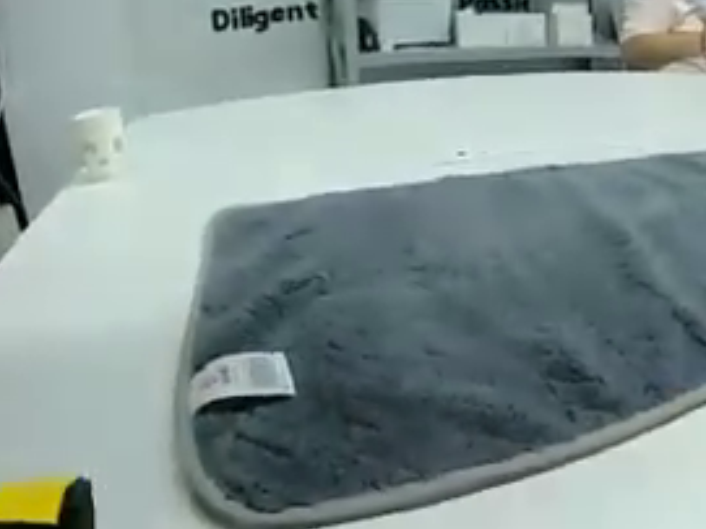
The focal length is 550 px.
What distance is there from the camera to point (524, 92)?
966mm

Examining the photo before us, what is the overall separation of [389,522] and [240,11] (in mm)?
2722

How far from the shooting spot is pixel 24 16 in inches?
81.35

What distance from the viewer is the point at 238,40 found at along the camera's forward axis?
254.5cm

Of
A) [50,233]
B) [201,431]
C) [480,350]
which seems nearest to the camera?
[201,431]

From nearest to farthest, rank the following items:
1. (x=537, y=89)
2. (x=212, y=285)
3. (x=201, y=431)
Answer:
(x=201, y=431) < (x=212, y=285) < (x=537, y=89)

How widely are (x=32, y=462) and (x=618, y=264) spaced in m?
0.364

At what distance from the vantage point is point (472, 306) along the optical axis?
0.310 m

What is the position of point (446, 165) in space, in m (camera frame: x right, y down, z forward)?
(0.098, -0.104, 0.565)

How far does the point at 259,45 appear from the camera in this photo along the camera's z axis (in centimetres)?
258.5

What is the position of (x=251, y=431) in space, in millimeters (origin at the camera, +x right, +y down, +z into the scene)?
(-45, 72, 228)

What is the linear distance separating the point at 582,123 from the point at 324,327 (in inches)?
22.75

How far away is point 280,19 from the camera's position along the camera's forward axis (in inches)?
100.40

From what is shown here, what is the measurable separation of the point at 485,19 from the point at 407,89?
156.0cm

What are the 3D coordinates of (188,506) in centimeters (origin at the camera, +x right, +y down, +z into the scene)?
(-6.8, 9.7, 20.0)

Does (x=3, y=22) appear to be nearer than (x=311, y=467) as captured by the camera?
No

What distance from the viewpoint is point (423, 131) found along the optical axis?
714 millimetres

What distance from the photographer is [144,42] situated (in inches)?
95.10

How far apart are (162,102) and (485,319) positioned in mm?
2631

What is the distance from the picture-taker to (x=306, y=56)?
265.5 cm

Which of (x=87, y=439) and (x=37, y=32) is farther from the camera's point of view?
(x=37, y=32)

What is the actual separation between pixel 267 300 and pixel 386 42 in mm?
2260

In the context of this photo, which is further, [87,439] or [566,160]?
[566,160]
